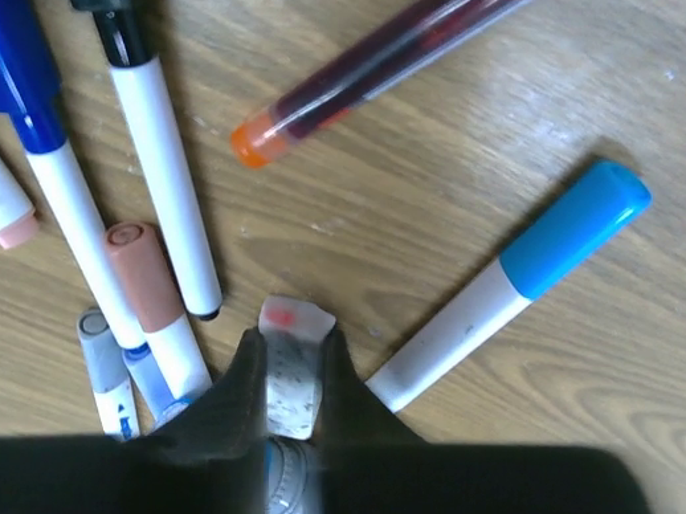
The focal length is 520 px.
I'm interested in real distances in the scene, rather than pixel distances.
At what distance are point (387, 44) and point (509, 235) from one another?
0.174ft

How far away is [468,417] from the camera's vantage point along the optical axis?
6.67 inches

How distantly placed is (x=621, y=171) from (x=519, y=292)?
0.03m

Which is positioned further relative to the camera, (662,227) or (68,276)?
(68,276)

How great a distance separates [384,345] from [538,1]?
9.4 cm

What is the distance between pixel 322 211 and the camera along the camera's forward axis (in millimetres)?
121

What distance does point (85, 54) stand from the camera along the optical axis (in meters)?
0.10

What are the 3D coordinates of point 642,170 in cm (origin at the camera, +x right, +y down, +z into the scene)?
(5.8, -1.7, 10.4)

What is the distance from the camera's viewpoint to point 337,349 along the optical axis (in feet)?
0.41

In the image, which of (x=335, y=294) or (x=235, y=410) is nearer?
(x=235, y=410)

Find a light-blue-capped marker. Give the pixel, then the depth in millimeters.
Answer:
(515, 276), 114 millimeters

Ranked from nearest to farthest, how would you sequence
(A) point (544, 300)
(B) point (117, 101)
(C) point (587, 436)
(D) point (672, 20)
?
(D) point (672, 20), (B) point (117, 101), (A) point (544, 300), (C) point (587, 436)

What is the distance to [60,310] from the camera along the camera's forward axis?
15.9 centimetres

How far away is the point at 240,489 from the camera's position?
0.06m

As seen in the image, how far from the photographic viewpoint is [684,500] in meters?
0.19

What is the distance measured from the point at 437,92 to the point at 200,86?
46mm

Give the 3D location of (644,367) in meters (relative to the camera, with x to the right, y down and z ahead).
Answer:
(0.082, 0.030, 0.142)

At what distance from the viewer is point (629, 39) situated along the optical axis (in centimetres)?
8.9

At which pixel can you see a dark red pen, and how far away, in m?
[409, 43], 0.086 m
